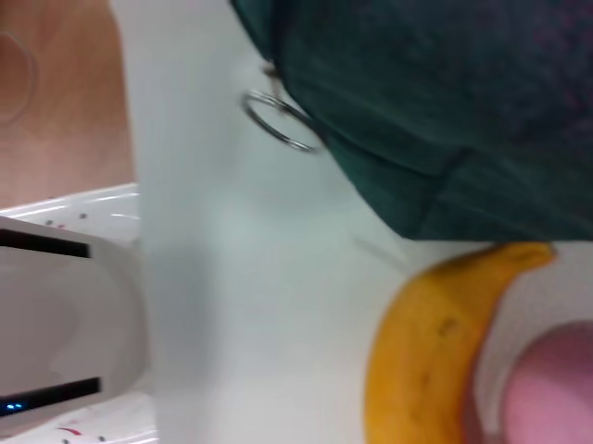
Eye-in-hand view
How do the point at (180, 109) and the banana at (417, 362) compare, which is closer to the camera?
the banana at (417, 362)
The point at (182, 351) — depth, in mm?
258 millimetres
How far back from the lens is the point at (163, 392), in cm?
26 centimetres
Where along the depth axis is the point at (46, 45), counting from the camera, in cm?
116 centimetres
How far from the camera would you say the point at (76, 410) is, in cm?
59 centimetres
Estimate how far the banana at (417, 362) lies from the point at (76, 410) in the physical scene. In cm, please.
49 centimetres
